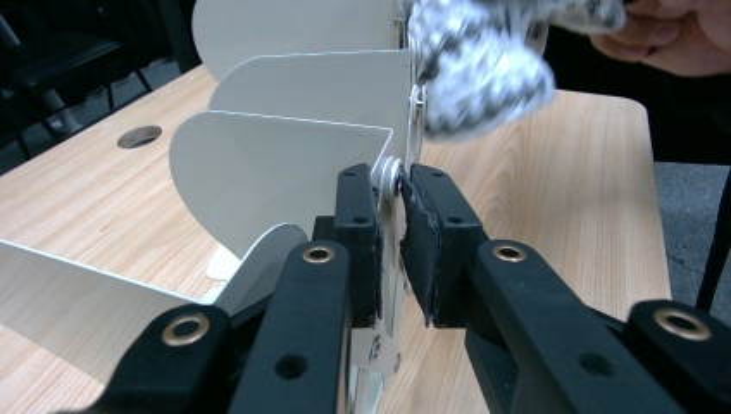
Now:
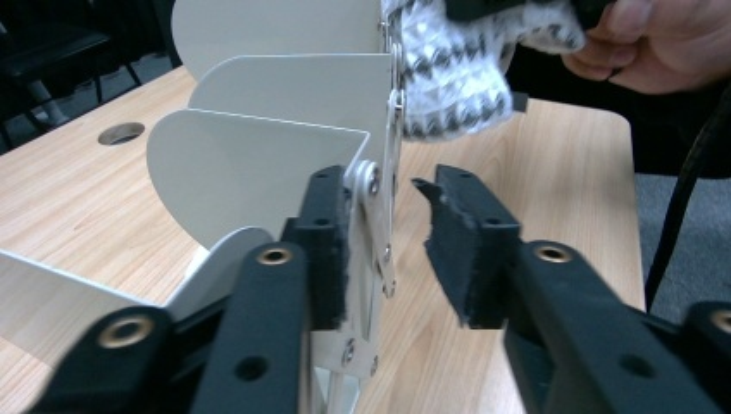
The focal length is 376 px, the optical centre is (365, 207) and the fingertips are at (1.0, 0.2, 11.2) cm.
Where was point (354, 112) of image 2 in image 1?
[374, 110]
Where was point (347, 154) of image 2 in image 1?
[371, 152]
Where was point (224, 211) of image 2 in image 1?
[247, 211]
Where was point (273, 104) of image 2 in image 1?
[293, 103]
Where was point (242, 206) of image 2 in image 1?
[264, 206]
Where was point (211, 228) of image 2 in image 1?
[233, 228]
